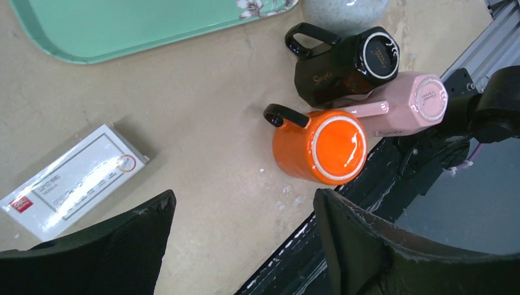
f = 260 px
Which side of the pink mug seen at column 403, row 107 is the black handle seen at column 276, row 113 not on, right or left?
Right.
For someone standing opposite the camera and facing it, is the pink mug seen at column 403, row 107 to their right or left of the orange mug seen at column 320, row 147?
Left.
